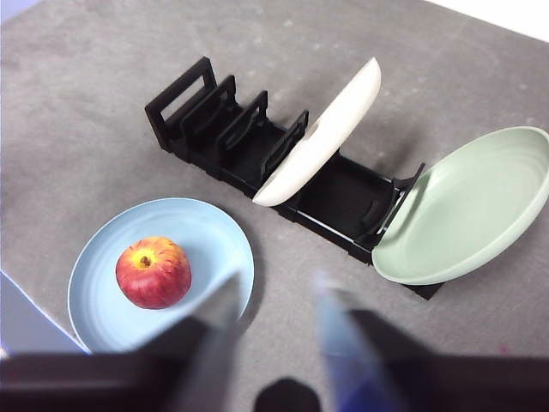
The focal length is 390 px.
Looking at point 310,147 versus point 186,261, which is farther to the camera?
point 186,261

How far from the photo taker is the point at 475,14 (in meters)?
0.694

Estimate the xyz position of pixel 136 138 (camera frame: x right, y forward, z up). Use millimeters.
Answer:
(-207, 555, 95)

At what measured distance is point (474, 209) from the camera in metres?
0.383

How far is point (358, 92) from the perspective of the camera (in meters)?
0.337

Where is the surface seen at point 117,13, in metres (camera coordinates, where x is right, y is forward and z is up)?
(-0.299, 0.711, 0.351)

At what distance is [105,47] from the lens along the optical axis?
661 mm

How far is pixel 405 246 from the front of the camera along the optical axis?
1.449 ft

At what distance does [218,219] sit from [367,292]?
0.636 ft

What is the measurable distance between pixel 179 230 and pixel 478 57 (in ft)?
1.800

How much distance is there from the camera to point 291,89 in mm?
605

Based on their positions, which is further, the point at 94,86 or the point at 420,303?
the point at 94,86

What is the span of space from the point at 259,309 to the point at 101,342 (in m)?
0.165

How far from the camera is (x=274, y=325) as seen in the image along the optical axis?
418mm

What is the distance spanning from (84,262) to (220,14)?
507mm

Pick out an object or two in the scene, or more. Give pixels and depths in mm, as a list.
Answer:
- apple (153, 272): 375 mm
- blue plate (215, 241): 463 mm
- rack (227, 129): 462 mm

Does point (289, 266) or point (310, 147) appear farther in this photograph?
point (289, 266)

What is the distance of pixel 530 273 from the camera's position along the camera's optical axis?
0.443m
